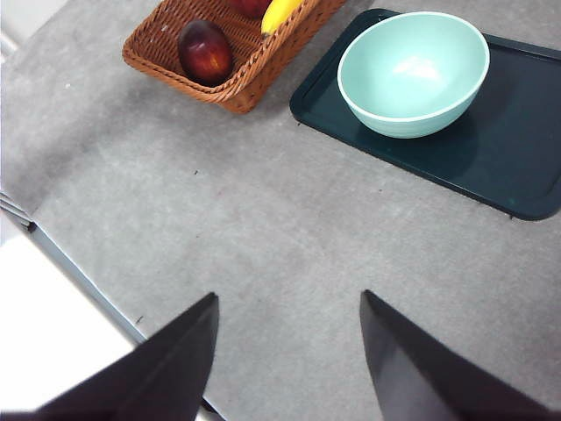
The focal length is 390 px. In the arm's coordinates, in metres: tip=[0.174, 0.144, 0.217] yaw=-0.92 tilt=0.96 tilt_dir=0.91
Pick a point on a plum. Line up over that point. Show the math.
Plum: pixel (204, 52)
Spot straight below the gripper: (379, 387)
Gap right in the image ≈ -0.137 m
Gap up in the image ≈ 0.325 m
Image right, in the arm's axes = (cos(yaw), sin(yaw)) = (cos(-0.92), sin(-0.92)) = (0.606, -0.796)
Image up, in the arm's axes = (-sin(yaw), cos(yaw)) = (0.796, 0.606)
Move = gap right · image right + gap up · image up = -0.137 · (0.606, -0.796) + 0.325 · (0.796, 0.606) = (0.176, 0.306) m
New position = tip + move = (0.174, 0.144) + (0.176, 0.306) = (0.350, 0.450) m
Distance to move = √(0.176² + 0.306²) = 0.353 m
Lined up to begin with (within 0.02 m)? 0.353 ≥ 0.02, so no
